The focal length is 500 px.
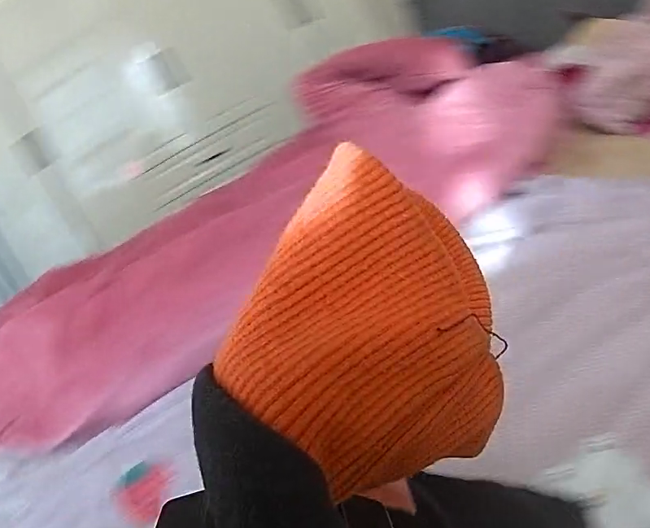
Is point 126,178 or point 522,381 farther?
point 126,178

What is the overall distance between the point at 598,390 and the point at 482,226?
0.885 ft

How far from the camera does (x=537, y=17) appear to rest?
4.086 ft

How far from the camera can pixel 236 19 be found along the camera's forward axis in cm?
246.6

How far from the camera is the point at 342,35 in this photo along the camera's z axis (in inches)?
103.53

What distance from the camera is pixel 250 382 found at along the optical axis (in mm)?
86

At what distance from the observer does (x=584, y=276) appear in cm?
34.9

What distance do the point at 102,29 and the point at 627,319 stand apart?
108.34 inches

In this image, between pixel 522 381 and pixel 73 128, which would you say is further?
pixel 73 128

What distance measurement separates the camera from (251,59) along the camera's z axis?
254.1 centimetres

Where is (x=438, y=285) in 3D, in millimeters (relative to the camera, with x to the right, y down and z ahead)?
(21, 4, 92)

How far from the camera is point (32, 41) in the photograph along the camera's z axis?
2.188 metres

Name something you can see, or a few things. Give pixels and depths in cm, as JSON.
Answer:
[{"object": "ribbed orange cuff", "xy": [368, 338], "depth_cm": 8.7}]

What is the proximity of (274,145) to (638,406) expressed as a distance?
8.482 ft

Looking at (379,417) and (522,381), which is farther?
(522,381)

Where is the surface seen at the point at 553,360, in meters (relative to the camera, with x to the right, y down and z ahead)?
(0.147, 0.057, 0.291)

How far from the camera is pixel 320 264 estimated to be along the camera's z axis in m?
0.092

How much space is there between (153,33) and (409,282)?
9.031 ft
